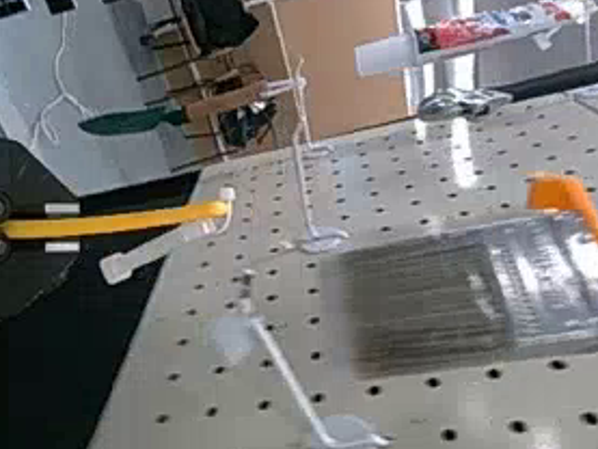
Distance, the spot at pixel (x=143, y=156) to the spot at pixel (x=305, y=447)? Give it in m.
My estimate is 3.22 m.
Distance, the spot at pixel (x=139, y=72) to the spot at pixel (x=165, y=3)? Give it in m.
My estimate is 0.66 m.
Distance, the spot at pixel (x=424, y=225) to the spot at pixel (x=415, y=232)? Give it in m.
My estimate is 0.01 m.
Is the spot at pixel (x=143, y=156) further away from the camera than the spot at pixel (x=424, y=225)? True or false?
True.
